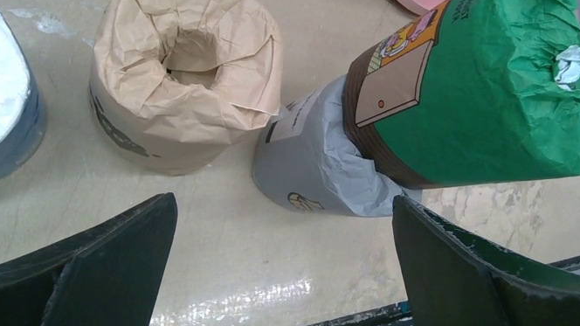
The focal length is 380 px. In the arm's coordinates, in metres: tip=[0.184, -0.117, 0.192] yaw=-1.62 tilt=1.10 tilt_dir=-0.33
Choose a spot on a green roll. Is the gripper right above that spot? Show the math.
Green roll: at (478, 108)
Where the gripper would land: (183, 204)
Gap right in the picture ≈ 0.088 m
Gap up in the picture ≈ 0.042 m
Picture right, in the arm's axes = (cos(yaw), sin(yaw)) = (cos(-1.62), sin(-1.62)) = (-0.049, -0.999)
Picture up, in the arm's axes = (-sin(yaw), cos(yaw)) = (0.999, -0.049)
Move = gap right · picture right + gap up · picture up = 0.088 · (-0.049, -0.999) + 0.042 · (0.999, -0.049) = (0.038, -0.090) m
Target = tip + move = (0.184, -0.117) + (0.038, -0.090) = (0.222, -0.207) m
Length of the move = √(0.038² + (-0.090)²) = 0.098 m
Lined up (within 0.02 m)? 0.098 ≥ 0.02, so no
